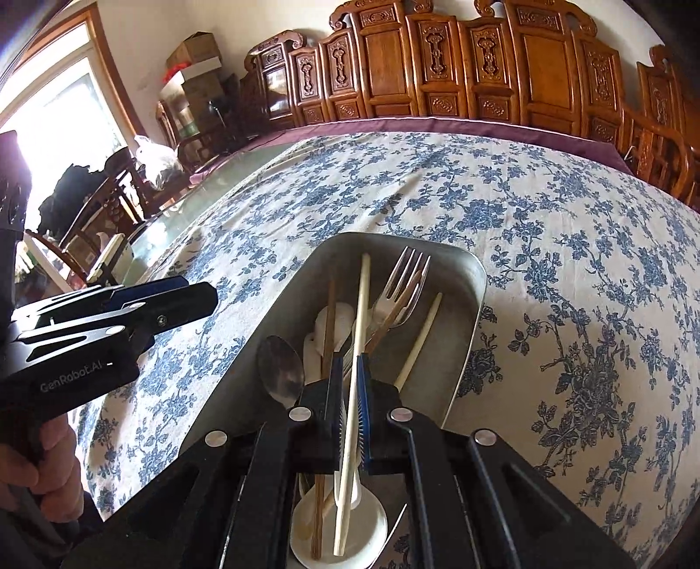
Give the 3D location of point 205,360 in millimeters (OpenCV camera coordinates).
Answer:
(-137, 62, 227)

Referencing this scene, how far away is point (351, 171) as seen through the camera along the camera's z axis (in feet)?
1.328

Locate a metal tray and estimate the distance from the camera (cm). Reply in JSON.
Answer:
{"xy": [470, 280], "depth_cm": 16.4}

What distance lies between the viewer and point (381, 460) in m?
0.064

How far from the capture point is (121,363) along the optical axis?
6.5 centimetres

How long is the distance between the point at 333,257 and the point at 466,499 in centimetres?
18.0

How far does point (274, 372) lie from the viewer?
161 mm

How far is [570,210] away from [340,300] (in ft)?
0.971

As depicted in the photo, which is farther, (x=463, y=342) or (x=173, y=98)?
(x=173, y=98)

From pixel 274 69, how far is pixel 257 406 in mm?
1758

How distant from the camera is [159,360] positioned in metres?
0.243

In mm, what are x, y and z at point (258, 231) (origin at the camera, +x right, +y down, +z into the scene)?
(-125, -89, 352)

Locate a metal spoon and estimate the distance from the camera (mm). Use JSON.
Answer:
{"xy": [280, 372], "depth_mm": 161}

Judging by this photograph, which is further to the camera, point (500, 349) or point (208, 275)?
point (208, 275)

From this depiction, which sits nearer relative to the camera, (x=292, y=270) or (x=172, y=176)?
(x=292, y=270)

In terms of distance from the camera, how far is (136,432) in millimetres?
185

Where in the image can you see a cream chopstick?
[360, 315]

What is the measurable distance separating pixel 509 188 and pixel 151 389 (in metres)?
0.485

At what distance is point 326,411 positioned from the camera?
0.082m

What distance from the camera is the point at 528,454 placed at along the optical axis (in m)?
0.115
